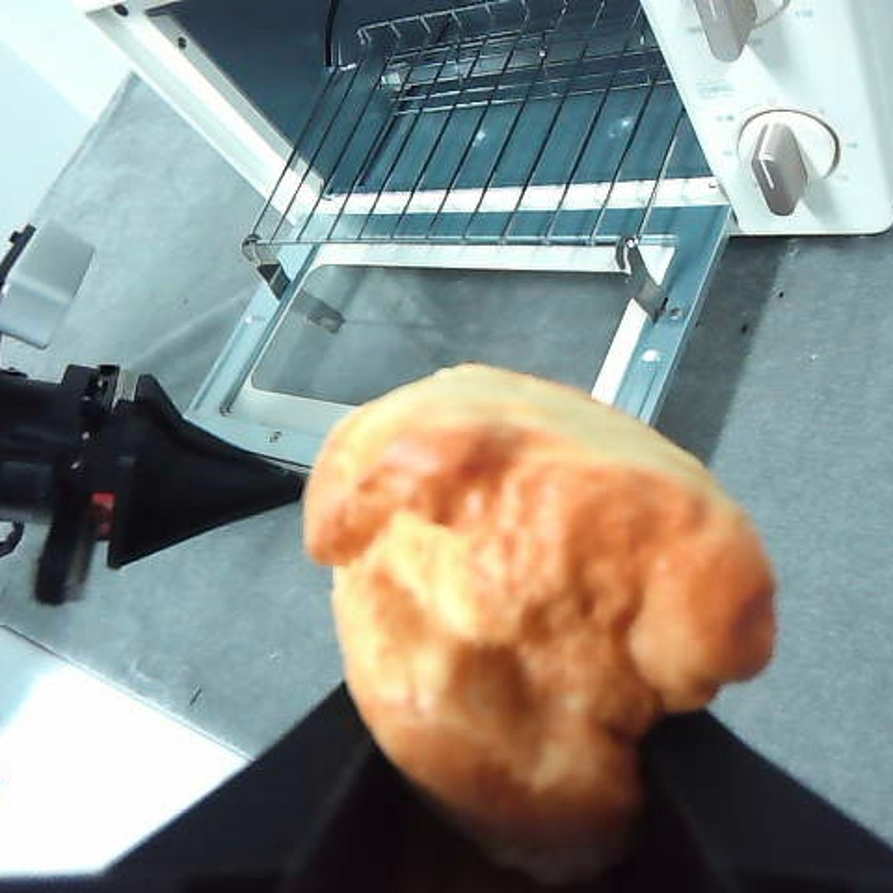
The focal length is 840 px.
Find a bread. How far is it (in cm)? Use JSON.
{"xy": [534, 607], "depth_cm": 7.7}
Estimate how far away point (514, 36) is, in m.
0.508
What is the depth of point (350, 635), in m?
0.083
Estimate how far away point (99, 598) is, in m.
0.521
